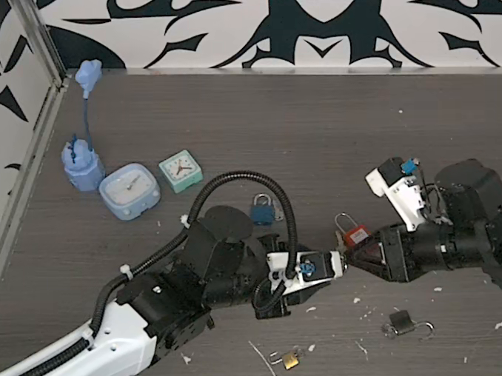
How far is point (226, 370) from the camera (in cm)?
84.8
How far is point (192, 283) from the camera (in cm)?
61.1
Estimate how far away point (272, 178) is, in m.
0.584
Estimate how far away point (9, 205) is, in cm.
107.9
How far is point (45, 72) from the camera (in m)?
1.249
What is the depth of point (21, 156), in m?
1.153
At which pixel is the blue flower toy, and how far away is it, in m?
(84, 170), 0.999 m
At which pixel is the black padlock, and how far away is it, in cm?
(401, 322), 88.5 cm
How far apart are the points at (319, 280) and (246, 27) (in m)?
0.690
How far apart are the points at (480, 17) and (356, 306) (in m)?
0.669
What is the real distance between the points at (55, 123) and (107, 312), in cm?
74.6
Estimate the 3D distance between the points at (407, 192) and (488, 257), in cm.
14.1
